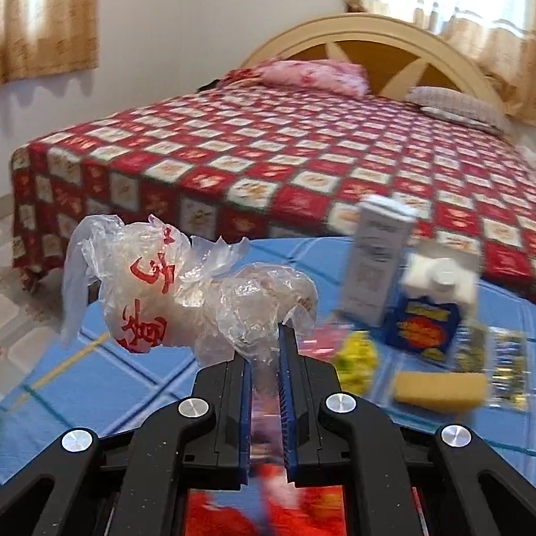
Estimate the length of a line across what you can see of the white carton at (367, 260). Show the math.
True span ≈ 5.4 cm
Endpoints: (348, 256), (401, 268)
Span in the image = sqrt((401 - 348)^2 + (268 - 256)^2) = 54 px
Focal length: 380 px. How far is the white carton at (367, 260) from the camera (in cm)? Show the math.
Depth = focal length * true span / span in the image = 380 * 5.4 / 54 = 38.0 cm
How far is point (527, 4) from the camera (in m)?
1.600
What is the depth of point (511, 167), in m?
1.147
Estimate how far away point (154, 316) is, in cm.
12.6
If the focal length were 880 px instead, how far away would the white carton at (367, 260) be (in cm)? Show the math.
Depth = focal length * true span / span in the image = 880 * 5.4 / 54 = 88.0 cm
